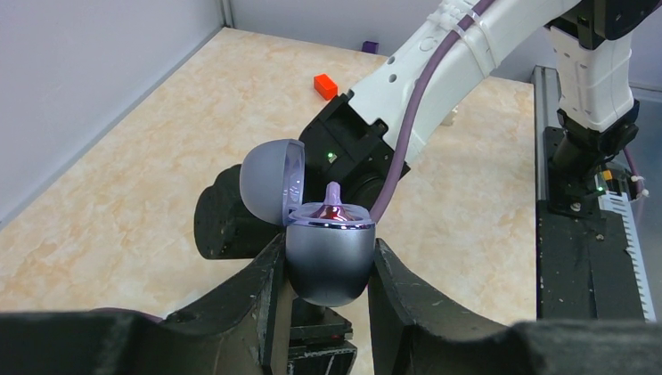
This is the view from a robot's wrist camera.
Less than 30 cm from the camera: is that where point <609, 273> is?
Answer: Nope.
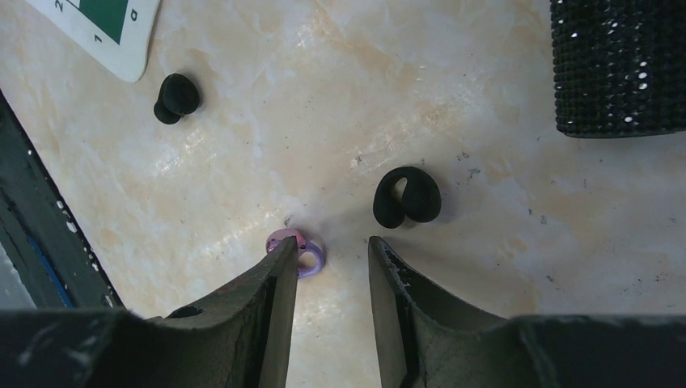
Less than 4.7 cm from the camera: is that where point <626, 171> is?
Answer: Nope.
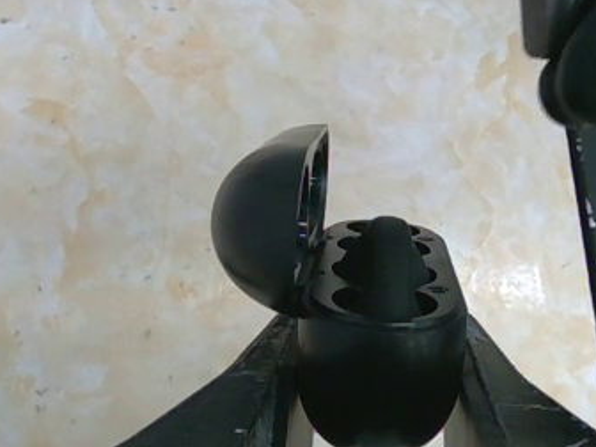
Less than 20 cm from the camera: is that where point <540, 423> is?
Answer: Yep.
